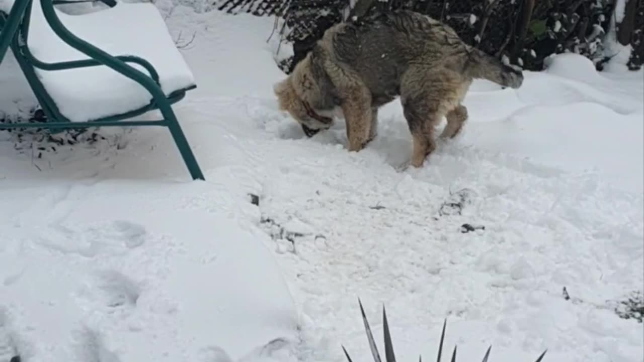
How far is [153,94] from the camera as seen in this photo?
3.43 m

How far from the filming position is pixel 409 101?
4.54 m

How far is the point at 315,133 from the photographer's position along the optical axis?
5.02 m

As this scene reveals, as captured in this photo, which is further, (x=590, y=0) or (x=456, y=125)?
(x=590, y=0)

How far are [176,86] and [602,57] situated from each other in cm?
489

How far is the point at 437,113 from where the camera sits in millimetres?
4492

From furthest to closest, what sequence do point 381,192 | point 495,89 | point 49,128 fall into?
point 495,89 > point 381,192 > point 49,128

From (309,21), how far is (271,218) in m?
3.05

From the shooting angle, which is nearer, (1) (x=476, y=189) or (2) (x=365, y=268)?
(2) (x=365, y=268)

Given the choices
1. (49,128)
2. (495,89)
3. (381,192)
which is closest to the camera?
(49,128)

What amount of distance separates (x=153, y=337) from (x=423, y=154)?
2507 millimetres

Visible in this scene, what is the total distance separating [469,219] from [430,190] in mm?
379

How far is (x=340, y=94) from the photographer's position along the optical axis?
475cm

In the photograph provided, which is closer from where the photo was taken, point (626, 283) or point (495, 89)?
point (626, 283)

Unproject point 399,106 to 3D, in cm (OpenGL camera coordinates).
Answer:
(61, 59, -547)

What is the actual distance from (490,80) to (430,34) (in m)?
0.49

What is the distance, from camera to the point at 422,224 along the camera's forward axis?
3.96 metres

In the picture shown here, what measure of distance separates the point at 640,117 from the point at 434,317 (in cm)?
320

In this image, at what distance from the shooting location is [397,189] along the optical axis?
429 centimetres

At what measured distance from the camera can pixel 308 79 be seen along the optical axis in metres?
4.81

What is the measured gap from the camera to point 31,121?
12.9 feet

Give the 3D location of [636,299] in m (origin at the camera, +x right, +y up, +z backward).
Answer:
(1.57, -0.59, -3.47)

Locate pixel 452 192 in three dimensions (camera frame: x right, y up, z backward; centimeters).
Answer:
(80, -7, -429)
